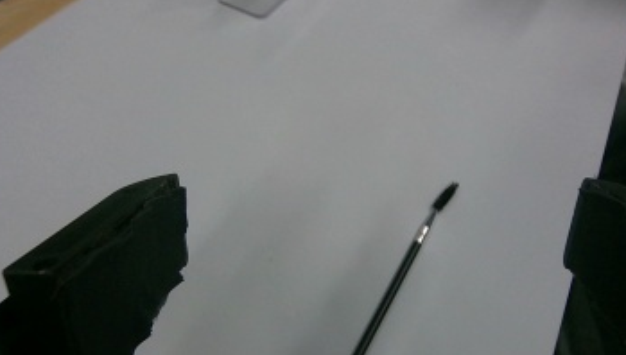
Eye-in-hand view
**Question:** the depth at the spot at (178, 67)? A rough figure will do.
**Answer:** 35cm

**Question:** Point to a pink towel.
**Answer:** not found

